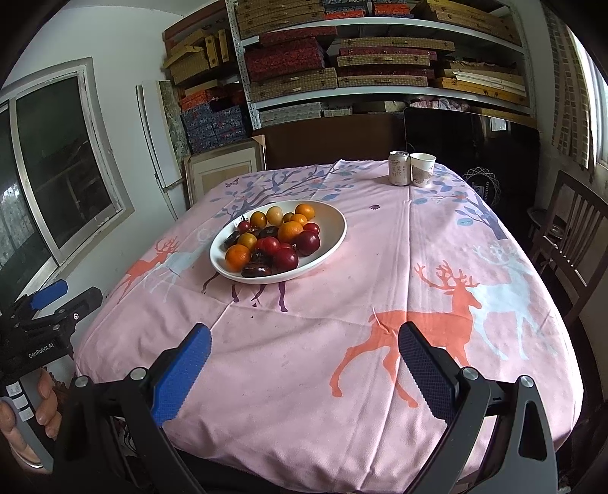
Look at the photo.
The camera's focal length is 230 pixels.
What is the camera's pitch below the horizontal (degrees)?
35 degrees

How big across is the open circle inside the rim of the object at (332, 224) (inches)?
9.5 in

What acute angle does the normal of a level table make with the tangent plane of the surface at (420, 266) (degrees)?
90 degrees

